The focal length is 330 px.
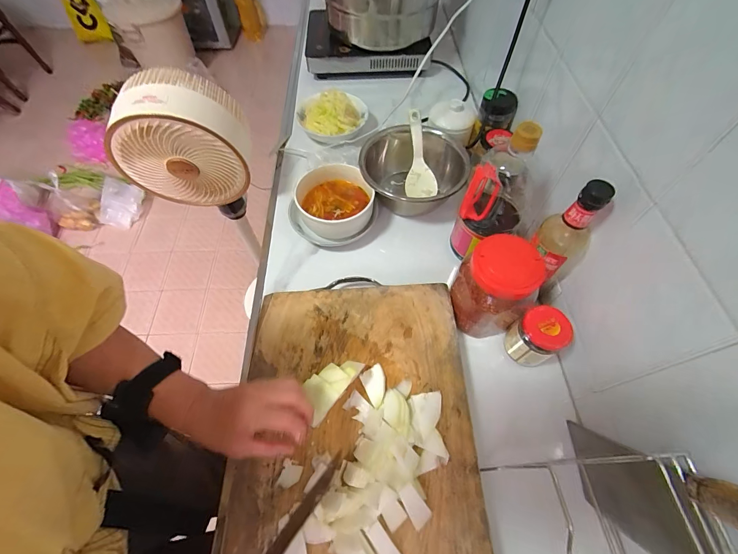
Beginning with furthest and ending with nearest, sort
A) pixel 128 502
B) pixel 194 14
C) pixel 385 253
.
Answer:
pixel 194 14, pixel 385 253, pixel 128 502

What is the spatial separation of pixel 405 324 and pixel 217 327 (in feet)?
3.521

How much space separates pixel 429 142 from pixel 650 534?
2.558ft

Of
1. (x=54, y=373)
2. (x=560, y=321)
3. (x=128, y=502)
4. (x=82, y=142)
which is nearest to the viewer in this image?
(x=54, y=373)

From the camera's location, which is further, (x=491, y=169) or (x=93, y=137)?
(x=93, y=137)

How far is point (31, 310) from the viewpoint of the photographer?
0.254 meters

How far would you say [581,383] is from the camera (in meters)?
0.486

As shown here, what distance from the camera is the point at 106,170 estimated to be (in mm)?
1726

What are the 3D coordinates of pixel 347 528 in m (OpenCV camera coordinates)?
(-0.025, 0.288, 0.373)

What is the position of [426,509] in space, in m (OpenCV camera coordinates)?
(0.069, 0.279, 0.390)

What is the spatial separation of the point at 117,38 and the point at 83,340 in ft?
7.940

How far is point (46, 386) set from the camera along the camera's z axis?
0.267 meters

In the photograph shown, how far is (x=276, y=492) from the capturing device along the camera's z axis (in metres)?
0.404

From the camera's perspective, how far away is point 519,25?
52.0cm

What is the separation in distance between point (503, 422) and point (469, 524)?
150 millimetres

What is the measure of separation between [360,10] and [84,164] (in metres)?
1.764

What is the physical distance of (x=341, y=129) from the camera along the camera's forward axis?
2.439 ft

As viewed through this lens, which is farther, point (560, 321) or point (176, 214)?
point (176, 214)

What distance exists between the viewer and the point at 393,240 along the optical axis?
71.7 cm

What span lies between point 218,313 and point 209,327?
0.225 feet

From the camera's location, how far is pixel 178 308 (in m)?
1.370

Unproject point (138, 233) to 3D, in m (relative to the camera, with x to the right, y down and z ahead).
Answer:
(-1.068, -0.202, 1.513)

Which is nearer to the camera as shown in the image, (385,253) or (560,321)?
(560,321)
